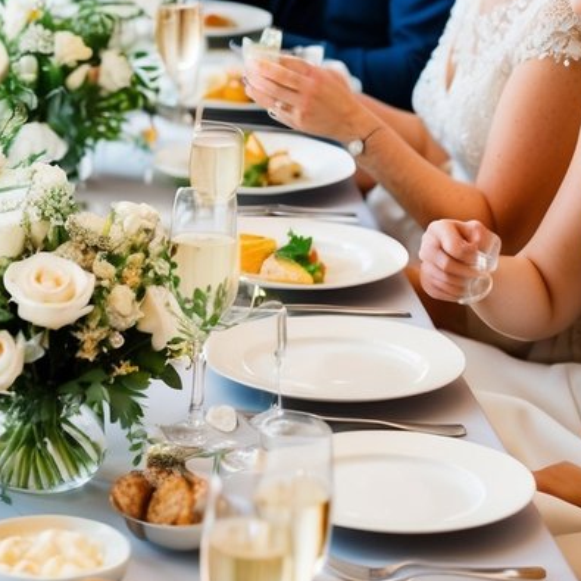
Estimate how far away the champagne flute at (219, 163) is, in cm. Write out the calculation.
Edges: (216, 124), (216, 201)
Physical span: about 8.1 cm
Apparent span = 201 - 124 = 77 px
Focal length: about 1940 px
Distance = focal length * physical span / apparent span = 1940 * 8.1 / 77 = 204.1 cm
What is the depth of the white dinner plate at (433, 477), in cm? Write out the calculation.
Edges: (334, 485), (534, 485)
Physical span: about 17.5 cm
Apparent span = 534 - 334 = 200 px
Distance = focal length * physical span / apparent span = 1940 * 17.5 / 200 = 169.8 cm
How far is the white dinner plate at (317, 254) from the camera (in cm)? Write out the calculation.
Edges: (240, 251), (408, 260)
Physical span: about 20.3 cm
Apparent span = sqrt((408 - 240)^2 + (260 - 251)^2) = 168 px
Distance = focal length * physical span / apparent span = 1940 * 20.3 / 168 = 234.4 cm
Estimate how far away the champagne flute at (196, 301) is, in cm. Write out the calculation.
Edges: (206, 195), (195, 446)
Physical span: about 22.8 cm
Apparent span = sqrt((206 - 195)^2 + (446 - 195)^2) = 251 px
Distance = focal length * physical span / apparent span = 1940 * 22.8 / 251 = 176.2 cm
